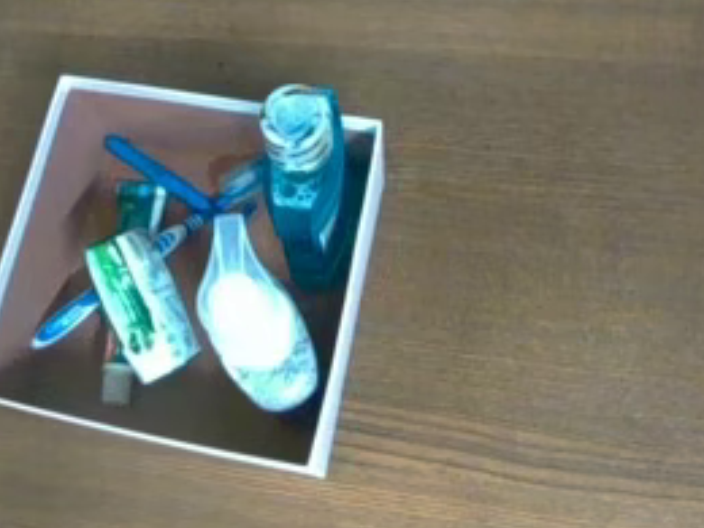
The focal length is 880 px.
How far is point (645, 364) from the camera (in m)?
0.51
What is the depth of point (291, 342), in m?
0.42
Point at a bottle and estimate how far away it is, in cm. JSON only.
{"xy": [301, 112], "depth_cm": 39.9}
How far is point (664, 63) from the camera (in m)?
0.57
